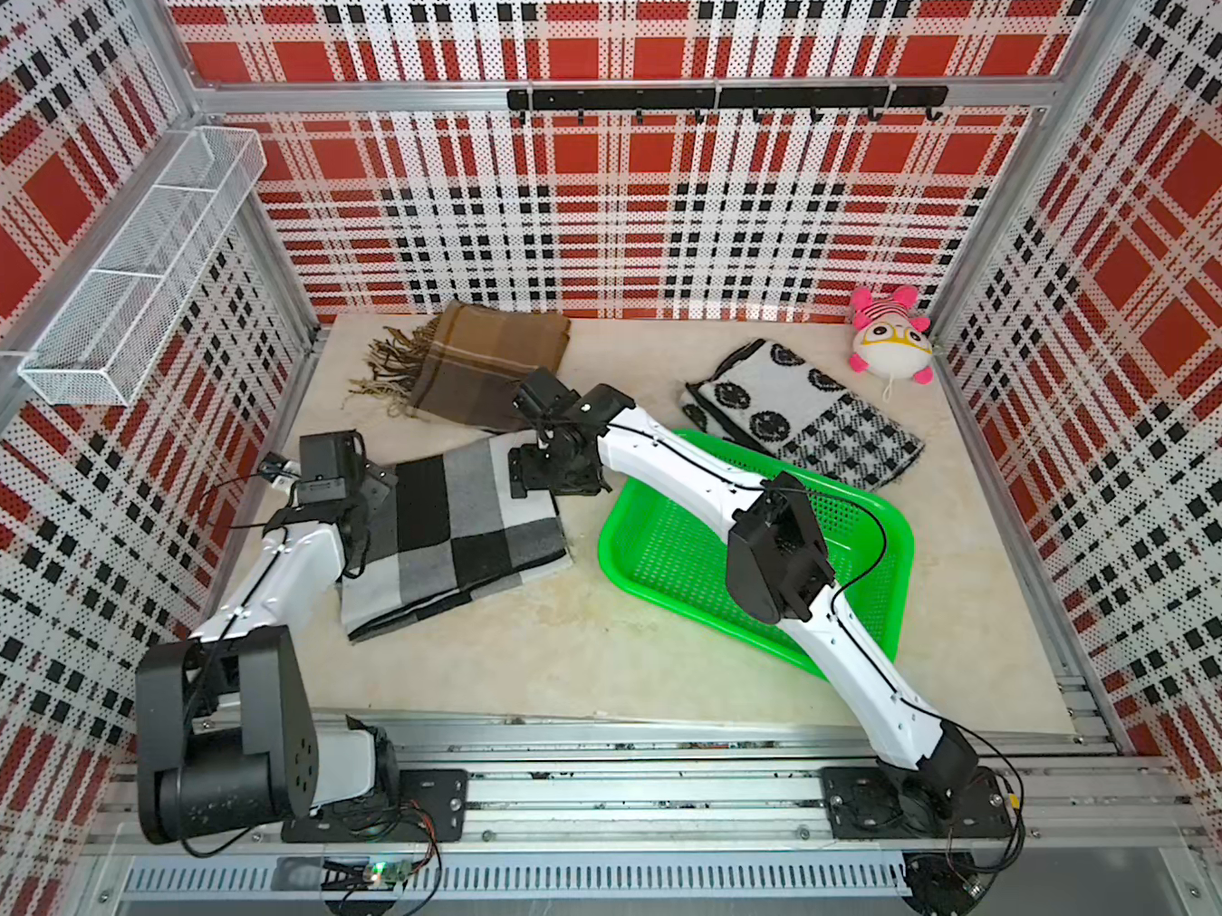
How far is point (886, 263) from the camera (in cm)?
117.9
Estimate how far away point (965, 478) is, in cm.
103.6
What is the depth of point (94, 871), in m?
0.720
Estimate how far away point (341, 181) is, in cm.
104.7
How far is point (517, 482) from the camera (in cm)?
88.8
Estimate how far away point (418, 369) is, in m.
1.142
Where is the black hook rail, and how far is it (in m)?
(639, 101), 0.899 m
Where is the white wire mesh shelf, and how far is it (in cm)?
(116, 326), 72.1 cm
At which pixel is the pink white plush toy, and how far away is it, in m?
(892, 341), 1.110 m
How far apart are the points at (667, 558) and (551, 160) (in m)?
0.624
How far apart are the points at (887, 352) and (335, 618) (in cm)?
94.7
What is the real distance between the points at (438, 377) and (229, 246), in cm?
38.0
